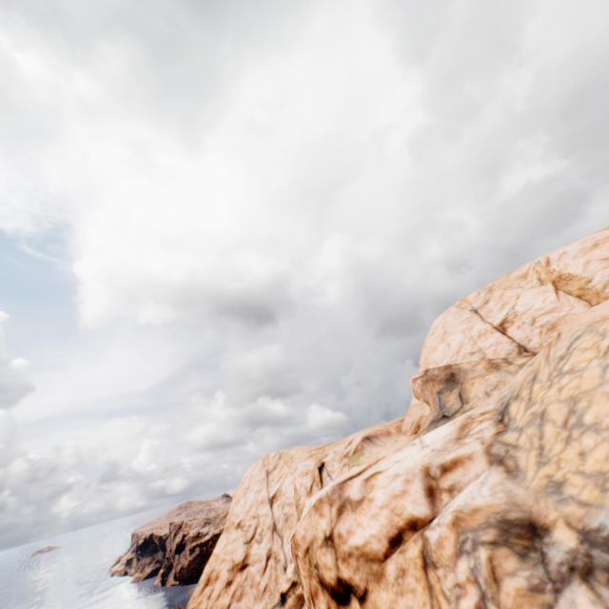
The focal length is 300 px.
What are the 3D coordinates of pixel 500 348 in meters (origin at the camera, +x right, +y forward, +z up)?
(19.68, 30.64, -4.45)

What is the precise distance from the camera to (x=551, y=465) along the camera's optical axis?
9375 mm

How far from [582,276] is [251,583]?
5042 centimetres

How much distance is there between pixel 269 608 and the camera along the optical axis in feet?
116

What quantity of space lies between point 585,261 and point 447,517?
25779 millimetres

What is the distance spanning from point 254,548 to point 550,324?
4534 centimetres

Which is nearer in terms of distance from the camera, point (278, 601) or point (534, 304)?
point (534, 304)

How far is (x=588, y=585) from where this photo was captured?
6871 mm

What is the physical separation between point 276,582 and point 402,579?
1412 inches

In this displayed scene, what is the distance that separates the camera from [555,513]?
844 centimetres

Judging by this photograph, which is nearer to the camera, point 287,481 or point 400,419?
point 400,419

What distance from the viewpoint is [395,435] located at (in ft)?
111

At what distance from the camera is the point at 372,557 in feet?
40.8

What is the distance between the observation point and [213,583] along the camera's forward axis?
1661 inches

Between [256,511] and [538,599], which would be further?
[256,511]

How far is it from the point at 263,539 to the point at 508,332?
40856mm

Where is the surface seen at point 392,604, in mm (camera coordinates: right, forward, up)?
(3198, 11062, -10907)

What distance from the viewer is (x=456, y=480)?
38.7 feet

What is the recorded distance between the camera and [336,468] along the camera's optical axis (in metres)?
35.1

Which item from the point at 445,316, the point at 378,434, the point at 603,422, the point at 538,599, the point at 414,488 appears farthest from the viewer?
the point at 445,316

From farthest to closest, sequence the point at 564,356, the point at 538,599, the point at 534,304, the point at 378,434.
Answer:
the point at 378,434
the point at 534,304
the point at 564,356
the point at 538,599

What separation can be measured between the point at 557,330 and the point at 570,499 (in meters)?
23.4

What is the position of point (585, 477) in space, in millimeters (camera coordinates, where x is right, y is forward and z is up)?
(7654, 8289, -4701)
